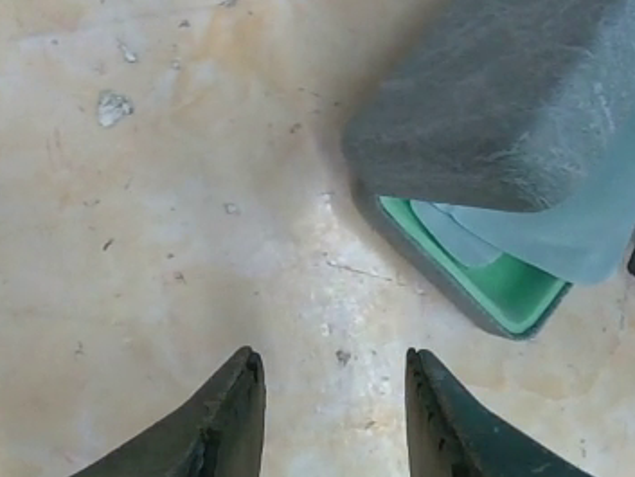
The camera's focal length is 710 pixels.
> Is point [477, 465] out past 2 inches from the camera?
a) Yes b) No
a
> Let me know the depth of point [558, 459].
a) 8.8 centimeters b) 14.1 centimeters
a
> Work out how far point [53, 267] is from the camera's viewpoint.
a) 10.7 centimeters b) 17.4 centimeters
b
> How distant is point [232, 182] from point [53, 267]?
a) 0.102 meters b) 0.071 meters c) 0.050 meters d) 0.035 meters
c
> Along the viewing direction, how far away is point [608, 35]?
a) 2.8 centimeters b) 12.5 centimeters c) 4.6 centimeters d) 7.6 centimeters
b
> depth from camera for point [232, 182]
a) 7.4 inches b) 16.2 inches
a
